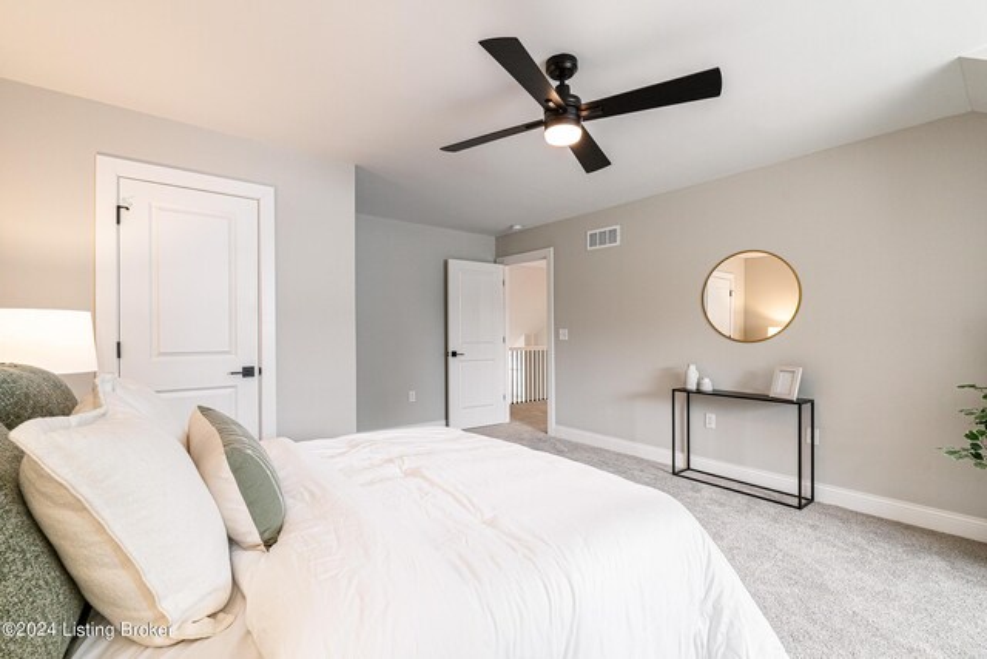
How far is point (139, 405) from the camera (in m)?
1.311
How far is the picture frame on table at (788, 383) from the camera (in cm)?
311.0
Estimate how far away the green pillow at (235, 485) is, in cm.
104.9
